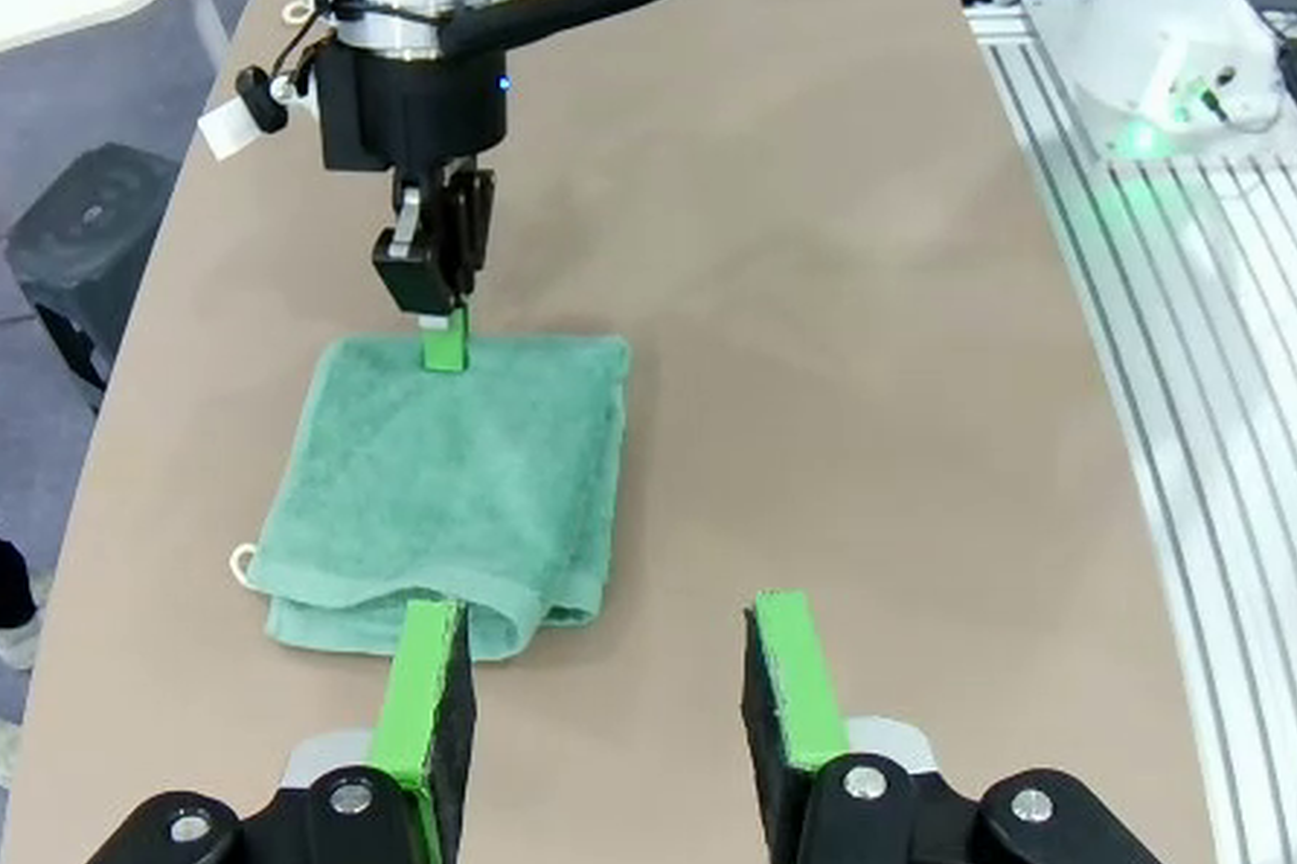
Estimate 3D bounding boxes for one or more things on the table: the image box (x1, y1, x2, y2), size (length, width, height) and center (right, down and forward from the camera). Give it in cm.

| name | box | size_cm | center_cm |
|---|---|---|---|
| green towel | [244, 335, 628, 660] | [17.8, 17.7, 2.8] | [-10.4, 2.8, 53.0] |

